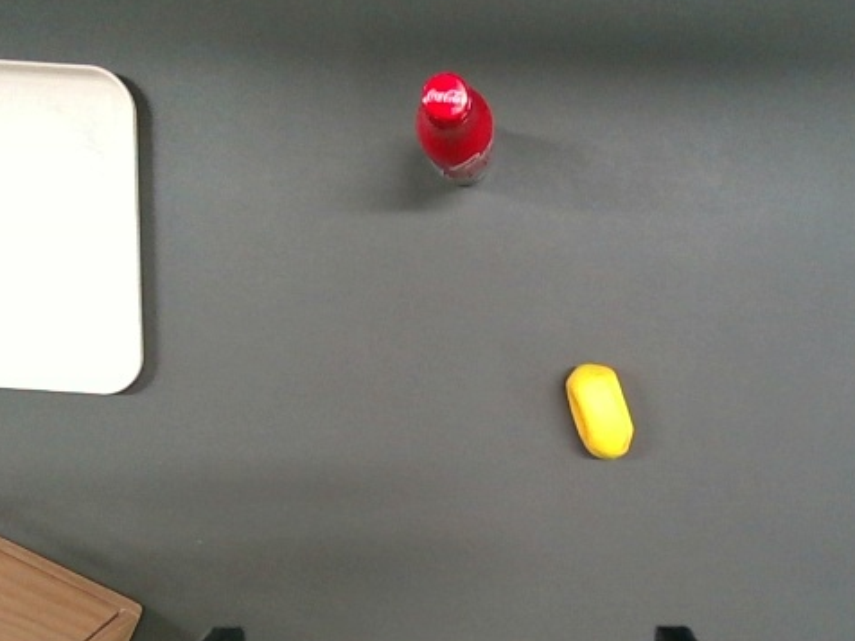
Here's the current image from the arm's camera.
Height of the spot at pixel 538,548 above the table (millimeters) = 0
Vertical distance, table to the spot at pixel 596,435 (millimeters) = 44
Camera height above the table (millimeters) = 597
